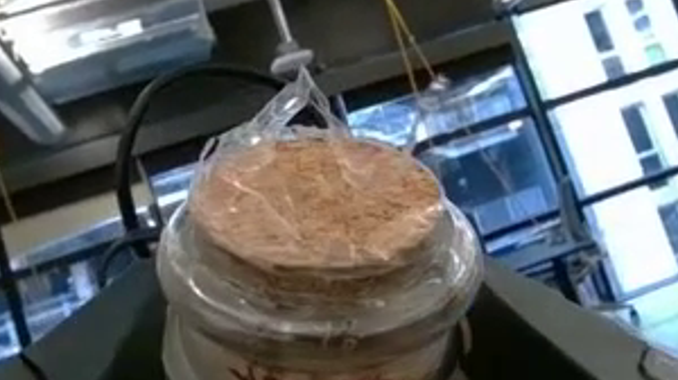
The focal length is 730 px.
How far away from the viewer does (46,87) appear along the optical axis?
419.1 cm

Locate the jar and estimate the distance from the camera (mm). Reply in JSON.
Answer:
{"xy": [319, 347], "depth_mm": 75}

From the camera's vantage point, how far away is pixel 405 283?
0.080 m

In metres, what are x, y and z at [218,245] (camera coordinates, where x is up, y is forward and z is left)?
(-0.006, 0.080, 0.013)

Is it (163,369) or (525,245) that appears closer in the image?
(163,369)

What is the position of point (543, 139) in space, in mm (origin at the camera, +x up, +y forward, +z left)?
(347, 5140, -1361)

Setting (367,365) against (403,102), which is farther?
(403,102)

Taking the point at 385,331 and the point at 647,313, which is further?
the point at 647,313

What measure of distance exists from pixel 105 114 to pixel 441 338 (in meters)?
4.895

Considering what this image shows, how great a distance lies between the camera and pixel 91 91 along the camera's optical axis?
454.6 cm

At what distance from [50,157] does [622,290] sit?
3.810 m

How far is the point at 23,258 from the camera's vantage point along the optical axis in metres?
4.733

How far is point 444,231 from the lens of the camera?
8.7 centimetres

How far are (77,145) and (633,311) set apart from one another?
12.235 feet

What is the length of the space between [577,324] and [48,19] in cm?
375.8

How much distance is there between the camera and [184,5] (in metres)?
3.934

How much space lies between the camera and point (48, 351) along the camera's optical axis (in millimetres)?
72

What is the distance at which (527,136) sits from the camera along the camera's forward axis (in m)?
5.134
